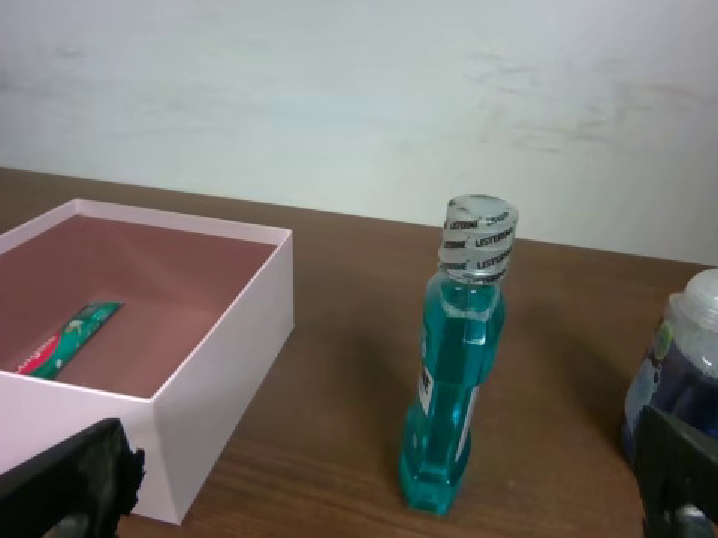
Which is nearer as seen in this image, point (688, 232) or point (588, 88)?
point (588, 88)

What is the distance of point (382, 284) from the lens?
49.7 centimetres

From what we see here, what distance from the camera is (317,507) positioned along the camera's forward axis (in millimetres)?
276

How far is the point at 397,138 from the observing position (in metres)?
0.587

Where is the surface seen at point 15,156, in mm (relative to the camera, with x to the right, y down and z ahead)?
(-510, -168, 718)

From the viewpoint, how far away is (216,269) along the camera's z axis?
39.6cm

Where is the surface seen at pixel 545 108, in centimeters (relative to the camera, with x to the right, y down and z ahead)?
(20.7, -17.9, 53.5)

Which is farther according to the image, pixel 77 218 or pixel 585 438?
pixel 77 218

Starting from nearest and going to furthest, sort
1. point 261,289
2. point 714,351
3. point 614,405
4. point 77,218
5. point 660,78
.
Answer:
1. point 714,351
2. point 261,289
3. point 614,405
4. point 77,218
5. point 660,78

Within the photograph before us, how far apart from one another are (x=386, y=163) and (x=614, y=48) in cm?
27.2

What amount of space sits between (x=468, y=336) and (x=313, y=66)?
45.6 centimetres

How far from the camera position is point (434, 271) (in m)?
0.526

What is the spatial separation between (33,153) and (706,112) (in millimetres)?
868

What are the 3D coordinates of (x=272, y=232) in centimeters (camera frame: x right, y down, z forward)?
(-6.5, -2.8, 36.7)

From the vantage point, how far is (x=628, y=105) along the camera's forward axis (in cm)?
51.5

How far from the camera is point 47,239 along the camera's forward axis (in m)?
0.379

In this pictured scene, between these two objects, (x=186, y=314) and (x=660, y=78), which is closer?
(x=186, y=314)

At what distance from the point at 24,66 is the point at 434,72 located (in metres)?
0.545

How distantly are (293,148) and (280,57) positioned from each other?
0.357 feet

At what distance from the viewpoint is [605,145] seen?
0.540 meters

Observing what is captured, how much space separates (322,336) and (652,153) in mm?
421

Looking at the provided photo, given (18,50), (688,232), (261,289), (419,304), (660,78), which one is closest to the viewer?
(261,289)

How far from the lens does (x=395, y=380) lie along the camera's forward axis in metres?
0.371
